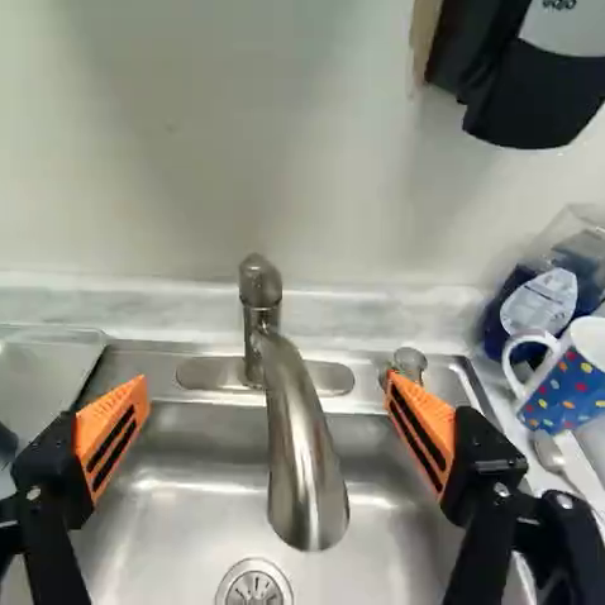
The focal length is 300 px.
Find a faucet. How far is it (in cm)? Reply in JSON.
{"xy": [299, 466], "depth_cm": 18.1}
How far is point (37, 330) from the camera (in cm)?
50.2
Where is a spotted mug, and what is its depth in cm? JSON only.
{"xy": [582, 376], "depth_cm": 29.6}
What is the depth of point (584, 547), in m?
0.084
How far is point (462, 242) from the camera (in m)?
0.391
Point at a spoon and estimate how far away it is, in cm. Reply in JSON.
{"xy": [552, 453], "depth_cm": 34.7}
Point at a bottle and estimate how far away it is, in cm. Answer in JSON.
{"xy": [544, 303], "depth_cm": 34.5}
